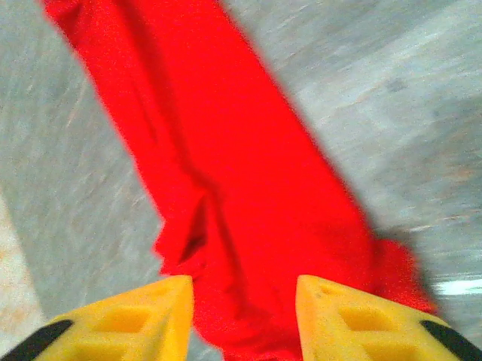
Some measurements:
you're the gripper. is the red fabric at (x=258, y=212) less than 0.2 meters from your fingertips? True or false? True.
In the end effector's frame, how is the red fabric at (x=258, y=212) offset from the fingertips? 0.011 meters right / 0.050 meters down / 0.123 meters forward.
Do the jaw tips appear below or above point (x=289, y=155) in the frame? Below.
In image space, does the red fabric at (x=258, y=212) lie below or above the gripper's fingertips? Above.
